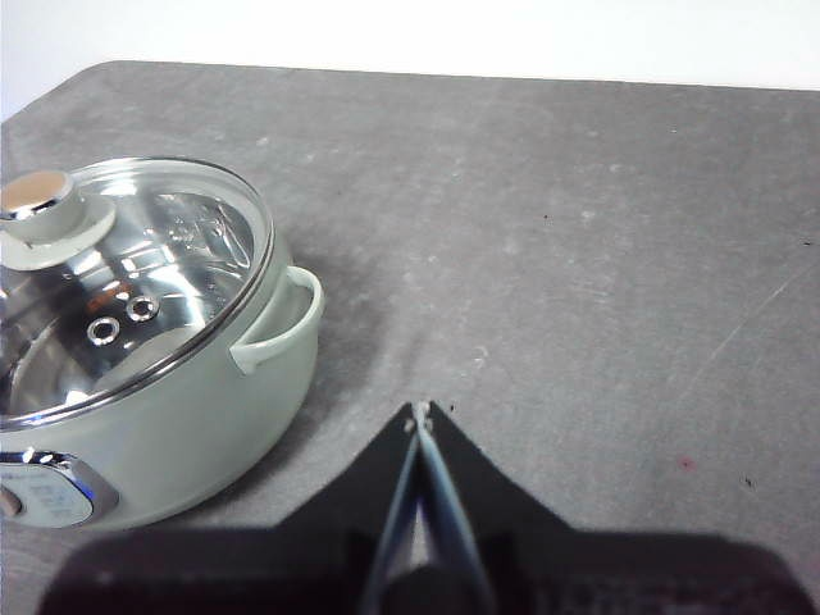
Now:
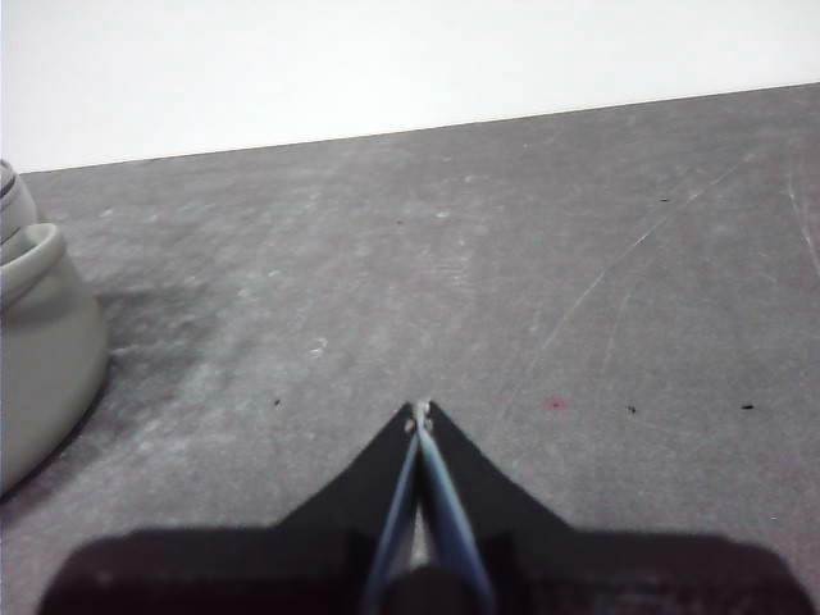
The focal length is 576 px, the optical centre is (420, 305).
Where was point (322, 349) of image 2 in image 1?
[484, 359]
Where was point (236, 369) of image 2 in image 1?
[414, 365]
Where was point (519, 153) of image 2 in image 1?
[667, 140]
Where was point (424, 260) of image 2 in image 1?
[571, 272]
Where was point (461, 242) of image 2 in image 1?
[606, 257]
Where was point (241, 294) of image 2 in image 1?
[406, 278]
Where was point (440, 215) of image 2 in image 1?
[585, 215]
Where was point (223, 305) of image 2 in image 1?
[393, 288]
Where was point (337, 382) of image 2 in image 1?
[500, 398]
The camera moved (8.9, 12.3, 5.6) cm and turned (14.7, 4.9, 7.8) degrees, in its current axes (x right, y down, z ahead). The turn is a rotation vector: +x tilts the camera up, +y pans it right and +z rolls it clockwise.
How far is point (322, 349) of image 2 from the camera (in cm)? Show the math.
In image 1: (484, 359)
Lens distortion: small
Without the rotation = (484, 359) rotated by (-14.7, -4.9, -7.8) degrees = (454, 507)
Disparity in y = 507 − 349 = 158 px
Pixels from centre = 507 − 305 = 202 px
Depth = (focal length × move down − pixels from centre × move ahead) / disparity = (576 × 12.3 − 202 × 5.6) / 158 = (7084.8 − 1131.2) / 158 = 5953.6 / 158 = 37.7 cm
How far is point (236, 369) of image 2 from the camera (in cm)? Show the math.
In image 1: (414, 365)
Lens distortion: small
Without the rotation = (414, 365) rotated by (-14.7, -4.9, -7.8) degrees = (382, 526)
Disparity in y = 526 − 369 = 157 px
Pixels from centre = 526 − 305 = 221 px
Depth = (focal length × move down − pixels from centre × move ahead) / disparity = (576 × 12.3 − 221 × 5.6) / 157 = (7084.8 − 1237.6) / 157 = 5847.2 / 157 = 37.2 cm
